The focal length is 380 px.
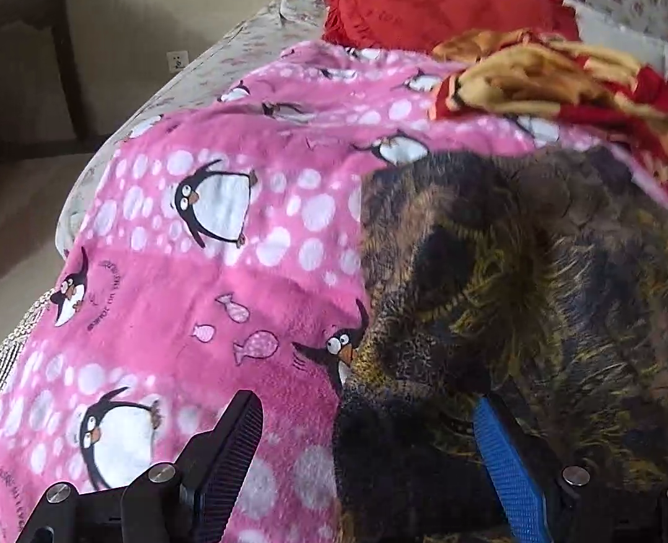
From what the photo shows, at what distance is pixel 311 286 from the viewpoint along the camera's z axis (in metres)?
0.178

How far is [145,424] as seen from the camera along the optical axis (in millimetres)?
129

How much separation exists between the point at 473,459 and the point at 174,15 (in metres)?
1.353

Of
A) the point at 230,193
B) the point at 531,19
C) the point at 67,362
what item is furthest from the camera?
the point at 531,19

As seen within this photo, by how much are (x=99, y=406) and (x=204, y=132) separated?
0.543 feet

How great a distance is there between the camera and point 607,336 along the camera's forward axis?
14.7 cm

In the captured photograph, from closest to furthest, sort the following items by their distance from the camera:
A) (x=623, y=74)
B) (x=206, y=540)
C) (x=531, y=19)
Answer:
(x=206, y=540) < (x=623, y=74) < (x=531, y=19)

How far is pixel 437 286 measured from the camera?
140 millimetres

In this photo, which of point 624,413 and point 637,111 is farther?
point 637,111

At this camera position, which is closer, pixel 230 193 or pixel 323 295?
pixel 323 295

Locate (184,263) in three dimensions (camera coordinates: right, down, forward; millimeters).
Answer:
(-82, -6, 198)

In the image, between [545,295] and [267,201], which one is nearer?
[545,295]

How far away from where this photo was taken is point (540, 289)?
161mm

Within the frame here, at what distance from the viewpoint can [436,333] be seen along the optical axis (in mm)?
139

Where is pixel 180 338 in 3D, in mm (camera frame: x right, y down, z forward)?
(-68, 28, 159)

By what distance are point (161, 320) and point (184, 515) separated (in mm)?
120

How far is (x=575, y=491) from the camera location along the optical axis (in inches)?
2.29

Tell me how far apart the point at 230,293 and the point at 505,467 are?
0.139 metres

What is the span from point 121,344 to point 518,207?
197mm

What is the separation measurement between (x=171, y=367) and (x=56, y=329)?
9.9cm

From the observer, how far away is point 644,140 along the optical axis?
0.746 feet

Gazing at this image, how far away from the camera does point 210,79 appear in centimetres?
43.9

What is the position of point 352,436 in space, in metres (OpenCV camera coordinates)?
(0.006, 0.057, 0.125)
